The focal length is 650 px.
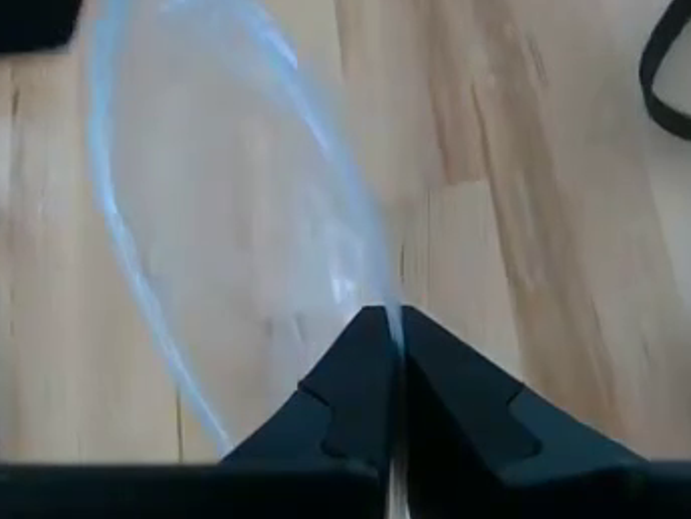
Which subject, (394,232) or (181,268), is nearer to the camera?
(394,232)

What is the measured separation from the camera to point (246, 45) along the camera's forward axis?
0.842ft

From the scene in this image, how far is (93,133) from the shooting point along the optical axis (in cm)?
28.3

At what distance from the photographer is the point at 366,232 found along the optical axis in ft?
0.72

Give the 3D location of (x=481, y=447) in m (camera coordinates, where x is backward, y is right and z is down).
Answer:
(-0.063, 0.013, 0.018)

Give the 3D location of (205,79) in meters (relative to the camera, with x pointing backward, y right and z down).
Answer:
(-0.262, -0.057, -0.074)

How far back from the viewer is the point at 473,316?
19.8cm

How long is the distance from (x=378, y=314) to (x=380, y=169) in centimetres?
12.5

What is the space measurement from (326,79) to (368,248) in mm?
65

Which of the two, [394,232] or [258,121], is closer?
[394,232]

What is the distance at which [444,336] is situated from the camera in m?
0.09

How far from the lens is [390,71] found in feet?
0.73

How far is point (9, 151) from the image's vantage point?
1.001 feet

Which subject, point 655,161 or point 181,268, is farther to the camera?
point 181,268

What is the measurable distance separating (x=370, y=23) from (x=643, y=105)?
0.319 feet

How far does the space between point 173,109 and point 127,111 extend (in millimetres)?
26

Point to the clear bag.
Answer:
[219, 222]

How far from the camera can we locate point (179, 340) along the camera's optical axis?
0.800ft
